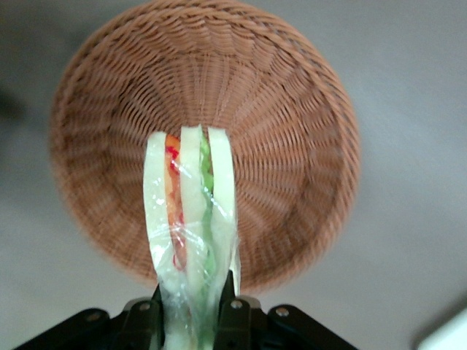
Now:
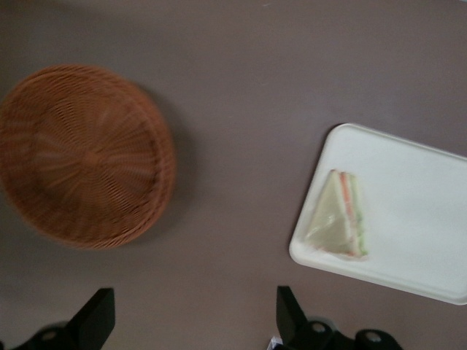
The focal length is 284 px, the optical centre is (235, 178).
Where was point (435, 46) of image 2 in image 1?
out of view
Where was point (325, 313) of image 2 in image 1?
out of view
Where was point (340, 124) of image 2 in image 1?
out of view
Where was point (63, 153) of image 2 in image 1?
hidden
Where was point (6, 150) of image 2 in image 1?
[77, 115]
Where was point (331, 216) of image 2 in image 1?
out of view
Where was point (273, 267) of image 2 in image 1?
out of view
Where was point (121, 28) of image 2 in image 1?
out of view
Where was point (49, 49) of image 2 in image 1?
out of view
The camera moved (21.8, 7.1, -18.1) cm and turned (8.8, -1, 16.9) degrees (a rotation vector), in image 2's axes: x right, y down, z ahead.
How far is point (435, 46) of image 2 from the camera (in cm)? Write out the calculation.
Same point in image 1: out of view, so can't triangulate
Depth ≈ 45.1 cm
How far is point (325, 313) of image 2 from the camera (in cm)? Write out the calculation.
Same point in image 1: out of view, so can't triangulate
Depth ≈ 55.5 cm
